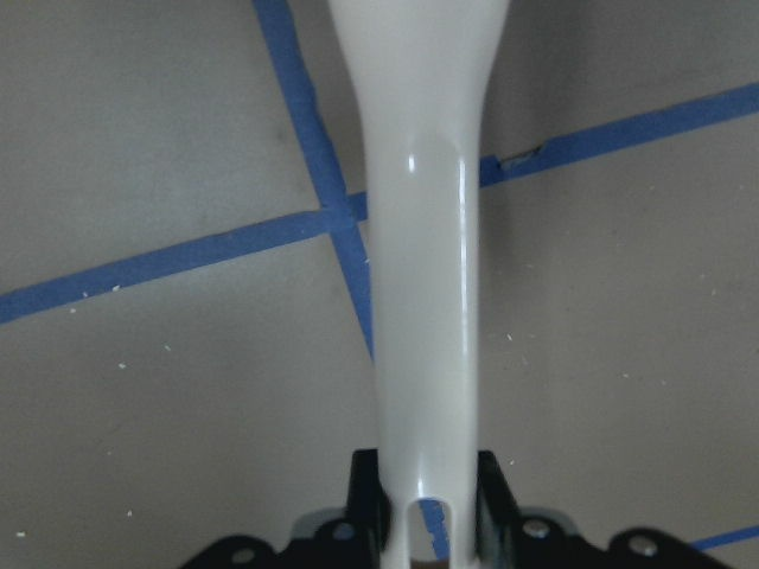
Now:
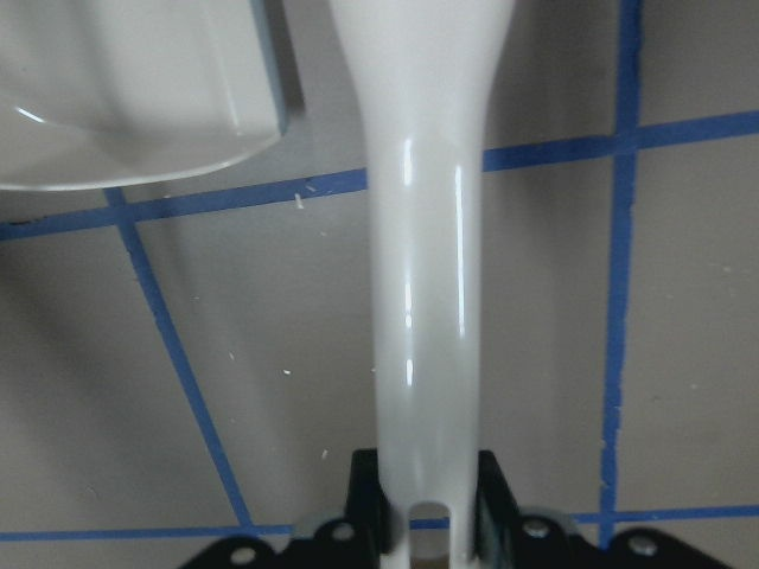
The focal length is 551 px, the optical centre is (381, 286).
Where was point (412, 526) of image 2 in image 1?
moved
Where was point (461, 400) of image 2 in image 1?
moved
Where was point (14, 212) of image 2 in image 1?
out of view
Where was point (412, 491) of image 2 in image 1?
moved
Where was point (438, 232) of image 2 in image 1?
moved
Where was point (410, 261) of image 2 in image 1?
moved
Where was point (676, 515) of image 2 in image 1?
out of view
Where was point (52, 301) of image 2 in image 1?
out of view
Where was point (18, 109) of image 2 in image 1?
out of view
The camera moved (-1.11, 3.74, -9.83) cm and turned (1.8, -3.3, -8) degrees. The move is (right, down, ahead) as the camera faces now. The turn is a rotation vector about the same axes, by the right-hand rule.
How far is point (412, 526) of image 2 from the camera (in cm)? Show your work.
Same point in image 1: it moved, so can't triangulate
Depth ≈ 14.2 cm
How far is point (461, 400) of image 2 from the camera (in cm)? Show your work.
Same point in image 1: it moved, so can't triangulate
Depth ≈ 12.8 cm
